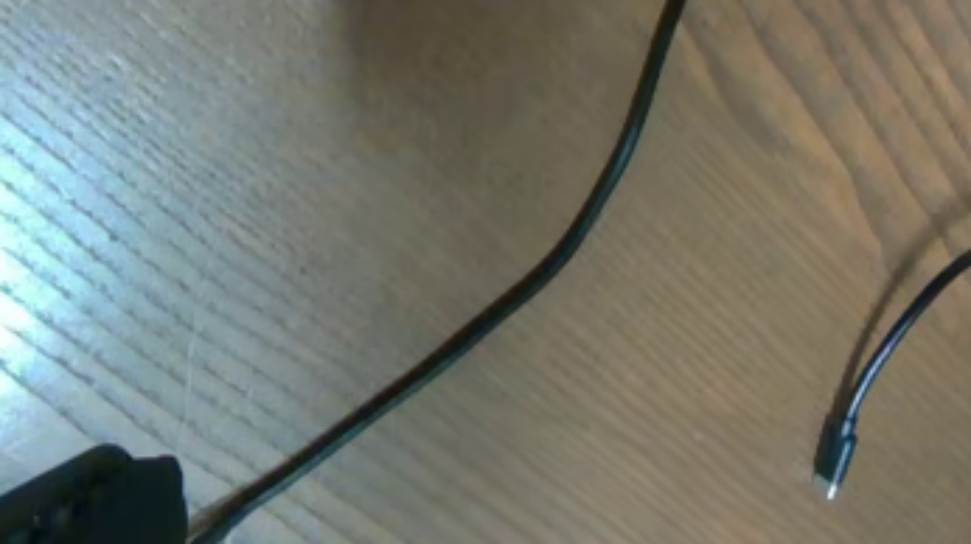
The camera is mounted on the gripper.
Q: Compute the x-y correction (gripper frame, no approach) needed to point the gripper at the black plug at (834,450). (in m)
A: 0.084 m right, then 0.150 m down
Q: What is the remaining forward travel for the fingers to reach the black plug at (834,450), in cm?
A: about 17.2 cm
